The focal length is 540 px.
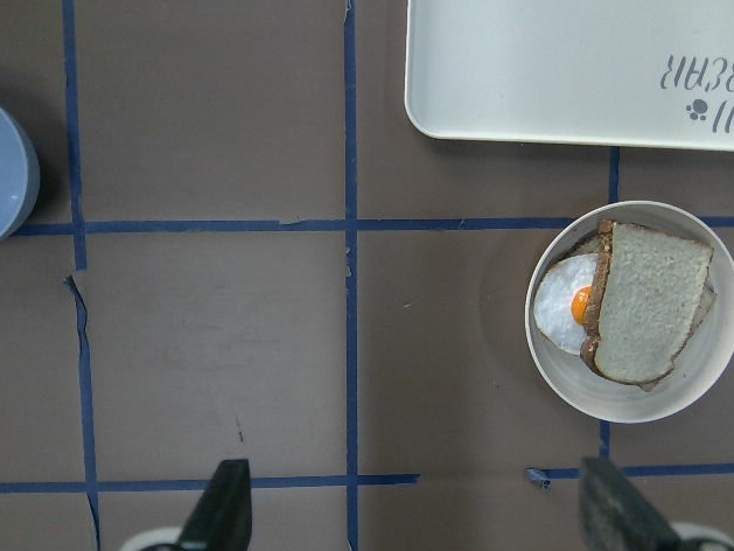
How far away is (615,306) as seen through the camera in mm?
454

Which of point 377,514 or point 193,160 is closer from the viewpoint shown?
point 193,160

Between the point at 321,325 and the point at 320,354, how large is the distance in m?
0.03

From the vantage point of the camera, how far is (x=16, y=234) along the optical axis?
0.47 meters

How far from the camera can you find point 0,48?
18.20 inches

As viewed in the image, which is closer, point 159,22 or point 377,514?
point 159,22

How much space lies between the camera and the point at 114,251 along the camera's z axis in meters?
0.48

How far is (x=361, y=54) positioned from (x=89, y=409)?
0.40m

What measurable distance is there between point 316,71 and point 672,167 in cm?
33.5

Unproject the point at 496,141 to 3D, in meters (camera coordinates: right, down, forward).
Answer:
(0.116, -0.120, 0.487)

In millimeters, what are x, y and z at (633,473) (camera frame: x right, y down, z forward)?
(256, 191, 519)

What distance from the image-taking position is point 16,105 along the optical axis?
46.7 centimetres

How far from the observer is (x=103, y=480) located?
49.7 centimetres

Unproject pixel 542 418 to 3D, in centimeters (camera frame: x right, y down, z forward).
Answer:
(16.5, 13.5, 51.0)

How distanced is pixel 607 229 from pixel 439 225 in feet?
0.46

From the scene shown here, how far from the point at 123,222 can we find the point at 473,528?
43.0 centimetres

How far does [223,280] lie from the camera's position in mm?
487

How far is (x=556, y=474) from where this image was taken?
1.690ft

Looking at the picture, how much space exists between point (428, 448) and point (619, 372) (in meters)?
0.18

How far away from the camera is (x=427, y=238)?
491mm
